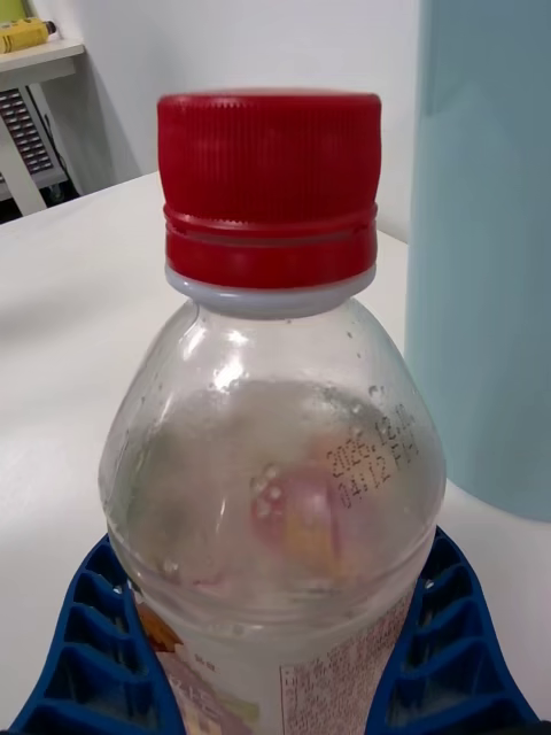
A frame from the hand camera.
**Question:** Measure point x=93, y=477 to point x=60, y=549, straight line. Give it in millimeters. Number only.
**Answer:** 47

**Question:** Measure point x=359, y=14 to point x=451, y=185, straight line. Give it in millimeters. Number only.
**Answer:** 318

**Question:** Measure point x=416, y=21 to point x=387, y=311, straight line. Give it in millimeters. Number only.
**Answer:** 216

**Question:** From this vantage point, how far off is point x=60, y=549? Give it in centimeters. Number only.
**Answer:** 24.8

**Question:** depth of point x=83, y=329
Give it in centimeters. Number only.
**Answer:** 40.4

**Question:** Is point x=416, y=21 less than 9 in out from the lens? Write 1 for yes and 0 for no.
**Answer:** 0

